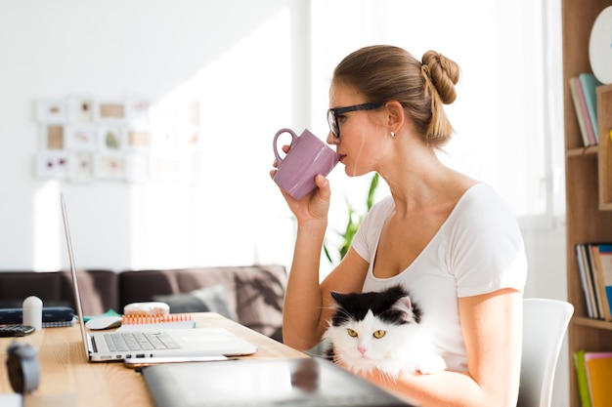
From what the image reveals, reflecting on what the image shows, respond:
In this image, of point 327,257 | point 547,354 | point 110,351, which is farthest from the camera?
point 327,257

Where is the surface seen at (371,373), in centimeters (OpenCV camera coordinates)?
(12, 31, 127)

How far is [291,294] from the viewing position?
1766 mm

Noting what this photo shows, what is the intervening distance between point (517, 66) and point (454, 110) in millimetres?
358

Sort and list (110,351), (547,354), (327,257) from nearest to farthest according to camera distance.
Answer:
(110,351)
(547,354)
(327,257)

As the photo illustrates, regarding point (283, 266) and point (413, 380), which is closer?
point (413, 380)

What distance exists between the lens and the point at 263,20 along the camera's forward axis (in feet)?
13.9

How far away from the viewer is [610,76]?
90.2 inches

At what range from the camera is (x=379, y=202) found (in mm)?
1840

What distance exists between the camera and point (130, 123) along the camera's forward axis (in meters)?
3.96

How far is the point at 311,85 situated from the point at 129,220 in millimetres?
1334

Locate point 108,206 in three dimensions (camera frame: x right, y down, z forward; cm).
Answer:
(-109, 2, 388)

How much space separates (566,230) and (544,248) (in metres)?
0.28

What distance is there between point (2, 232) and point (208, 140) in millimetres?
1223

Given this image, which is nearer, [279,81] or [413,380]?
[413,380]

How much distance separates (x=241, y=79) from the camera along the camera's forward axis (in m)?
4.18

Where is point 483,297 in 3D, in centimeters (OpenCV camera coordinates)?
(32, 17, 129)

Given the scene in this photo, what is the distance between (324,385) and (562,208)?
83.6 inches

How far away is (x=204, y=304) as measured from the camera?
354 centimetres

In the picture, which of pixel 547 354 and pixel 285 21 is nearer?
pixel 547 354

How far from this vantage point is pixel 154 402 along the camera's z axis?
2.46 feet

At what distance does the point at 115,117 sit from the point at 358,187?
1.43 m

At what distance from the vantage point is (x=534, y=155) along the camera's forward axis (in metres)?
2.71
